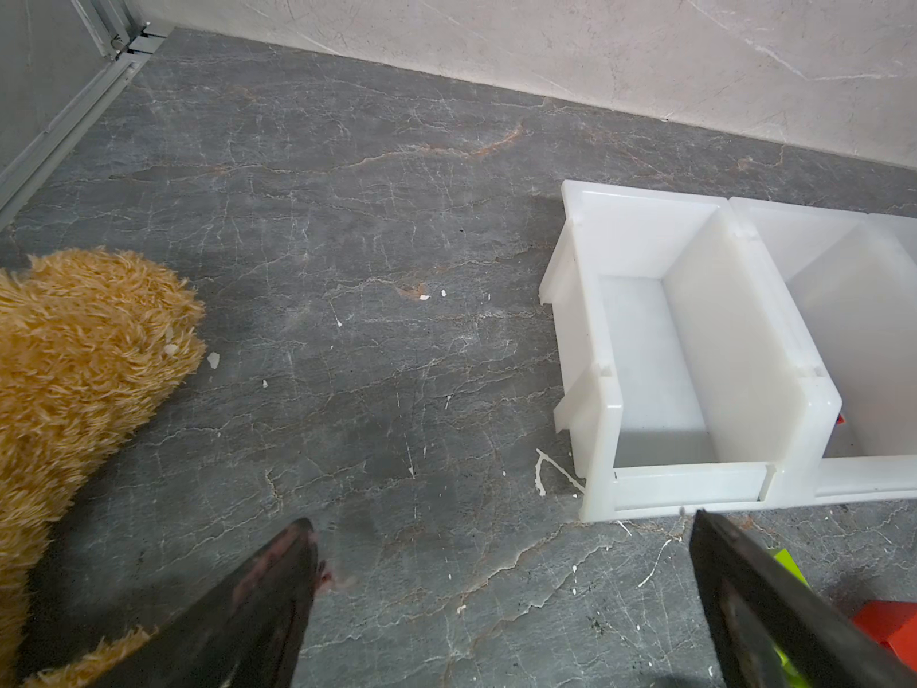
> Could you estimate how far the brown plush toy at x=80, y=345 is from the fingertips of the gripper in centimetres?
approx 17.4 cm
